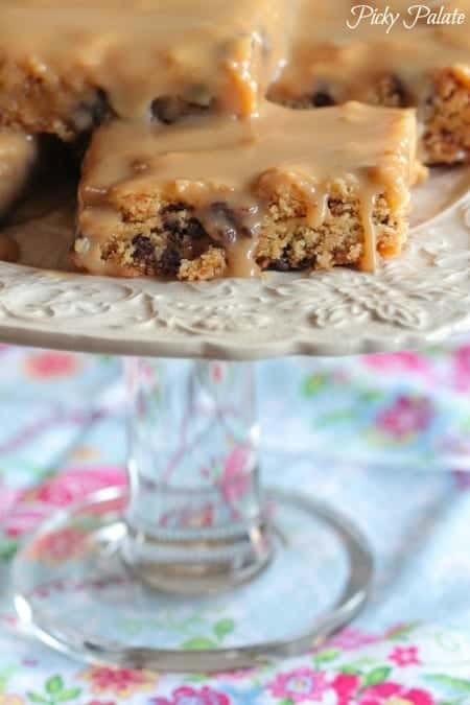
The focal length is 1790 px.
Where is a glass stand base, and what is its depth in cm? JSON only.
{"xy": [189, 628], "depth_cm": 43.4}
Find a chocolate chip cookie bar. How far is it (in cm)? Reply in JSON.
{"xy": [249, 193], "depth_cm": 37.3}
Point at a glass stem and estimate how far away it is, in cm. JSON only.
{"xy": [194, 475], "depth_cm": 45.8}
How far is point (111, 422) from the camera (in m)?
0.523
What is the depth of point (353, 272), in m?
0.379
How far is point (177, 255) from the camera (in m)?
0.381
